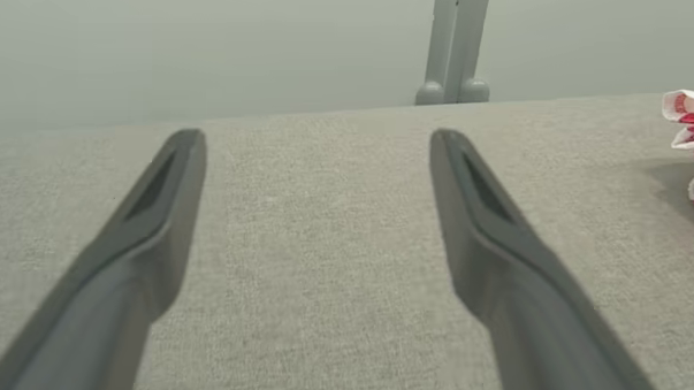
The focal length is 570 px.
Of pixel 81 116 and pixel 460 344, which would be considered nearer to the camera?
pixel 460 344

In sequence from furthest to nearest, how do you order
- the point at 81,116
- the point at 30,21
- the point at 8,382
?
the point at 81,116, the point at 30,21, the point at 8,382

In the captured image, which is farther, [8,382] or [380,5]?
[380,5]

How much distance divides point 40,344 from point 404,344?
201mm

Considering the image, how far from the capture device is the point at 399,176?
0.357m

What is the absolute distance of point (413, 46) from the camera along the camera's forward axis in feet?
2.472

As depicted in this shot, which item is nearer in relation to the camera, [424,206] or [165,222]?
[165,222]

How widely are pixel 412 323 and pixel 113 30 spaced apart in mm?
548

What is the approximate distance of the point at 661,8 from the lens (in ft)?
2.682

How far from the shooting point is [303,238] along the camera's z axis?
11.86 inches

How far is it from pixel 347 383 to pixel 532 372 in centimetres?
16.6

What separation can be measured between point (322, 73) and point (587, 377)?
27.37 inches

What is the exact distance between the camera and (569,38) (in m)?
0.809

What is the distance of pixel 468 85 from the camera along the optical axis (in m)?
0.812

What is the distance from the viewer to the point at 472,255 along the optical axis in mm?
94

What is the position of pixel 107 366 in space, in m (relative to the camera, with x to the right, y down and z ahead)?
(-0.029, 0.020, 0.068)

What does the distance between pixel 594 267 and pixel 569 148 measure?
0.412 feet

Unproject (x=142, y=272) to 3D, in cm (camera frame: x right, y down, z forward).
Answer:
(-2.9, 1.1, 7.8)

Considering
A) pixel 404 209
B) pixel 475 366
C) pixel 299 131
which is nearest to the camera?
pixel 475 366

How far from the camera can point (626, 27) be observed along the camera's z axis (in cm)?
82.2

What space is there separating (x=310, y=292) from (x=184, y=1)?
491mm

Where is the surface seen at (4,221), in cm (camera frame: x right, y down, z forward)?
(-19.0, 1.6, 30.0)

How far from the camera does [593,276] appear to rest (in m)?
0.292
